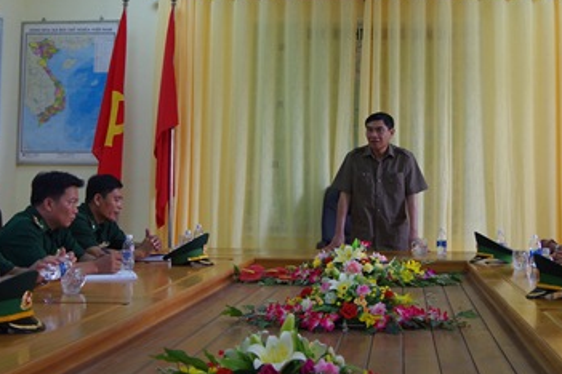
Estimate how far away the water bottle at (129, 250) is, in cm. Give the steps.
Edges: (128, 234), (128, 271)
Actual size ≈ 17.8 cm
Size in the image = 271 - 234 = 37 px
Focal length ≈ 770 px
Depth = focal length * actual size / size in the image = 770 * 17.8 / 37 = 370.4 cm
